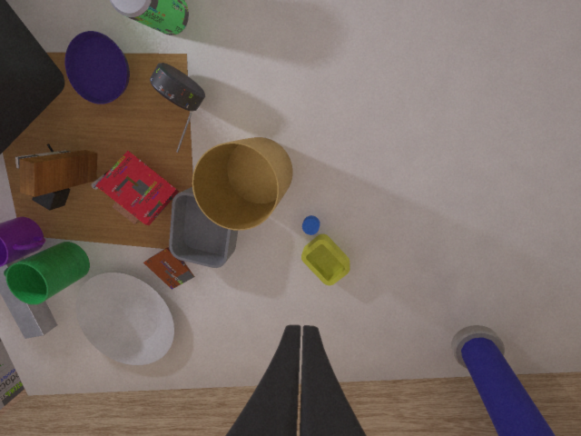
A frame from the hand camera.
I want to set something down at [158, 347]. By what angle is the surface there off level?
about 24 degrees
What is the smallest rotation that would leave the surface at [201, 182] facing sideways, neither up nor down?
about 0 degrees
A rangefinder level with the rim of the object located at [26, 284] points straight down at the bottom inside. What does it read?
about 0.11 meters
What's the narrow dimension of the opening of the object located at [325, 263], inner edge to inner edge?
about 0.04 meters
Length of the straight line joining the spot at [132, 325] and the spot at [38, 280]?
about 0.21 meters
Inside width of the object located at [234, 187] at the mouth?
about 0.12 meters
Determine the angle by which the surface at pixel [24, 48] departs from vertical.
about 0 degrees
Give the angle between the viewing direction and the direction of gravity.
about 19 degrees
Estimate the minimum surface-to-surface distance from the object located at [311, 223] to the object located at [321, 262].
about 0.01 meters
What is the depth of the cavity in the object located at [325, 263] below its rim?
about 0.02 meters
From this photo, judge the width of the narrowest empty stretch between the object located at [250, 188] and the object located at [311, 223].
about 0.06 meters
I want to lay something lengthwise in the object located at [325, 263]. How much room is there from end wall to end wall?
about 0.07 meters
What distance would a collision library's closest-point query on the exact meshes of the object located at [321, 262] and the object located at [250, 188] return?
about 0.10 meters
